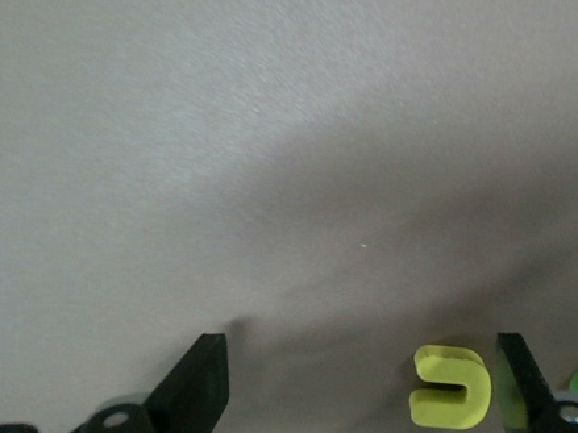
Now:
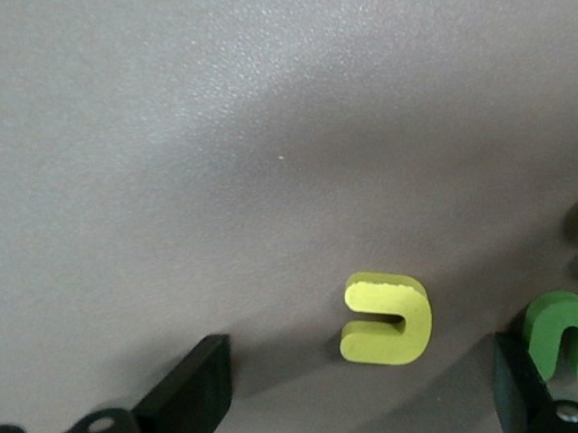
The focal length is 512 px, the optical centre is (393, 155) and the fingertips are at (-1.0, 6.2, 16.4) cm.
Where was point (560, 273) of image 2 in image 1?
out of view
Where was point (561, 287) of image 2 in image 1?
out of view
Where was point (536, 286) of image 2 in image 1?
out of view
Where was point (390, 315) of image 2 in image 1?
[455, 385]
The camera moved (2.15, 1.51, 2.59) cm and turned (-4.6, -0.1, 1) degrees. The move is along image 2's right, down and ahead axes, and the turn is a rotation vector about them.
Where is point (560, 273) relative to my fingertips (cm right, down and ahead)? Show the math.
Match in image 1: out of view, so can't triangulate
Depth by eye ≈ 14.5 cm
Right of the camera = (x - centre x) * depth / focal length = (560 - 393) * 14.5 / 512 = 4.7 cm
Down from the camera = (y - centre y) * depth / focal length = (273 - 155) * 14.5 / 512 = 3.3 cm
Offset = (right, down, depth) - fingertips = (4.7, 3.3, 14.5) - (-1.0, 6.2, 16.4) = (5.7, -2.9, -1.9) cm
If I closed now, would that point be between the fingertips? no
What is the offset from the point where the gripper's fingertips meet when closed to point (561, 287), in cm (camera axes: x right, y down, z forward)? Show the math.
Match in image 1: out of view, so can't triangulate
Depth by eye ≈ 14.6 cm
Right of the camera = (x - centre x) * depth / focal length = (561 - 393) * 14.6 / 512 = 4.8 cm
Down from the camera = (y - centre y) * depth / focal length = (287 - 155) * 14.6 / 512 = 3.8 cm
Offset = (right, down, depth) - fingertips = (4.8, 3.8, 14.6) - (-1.0, 6.2, 16.4) = (5.8, -2.4, -1.8) cm
If I closed now, would that point be between the fingertips? no
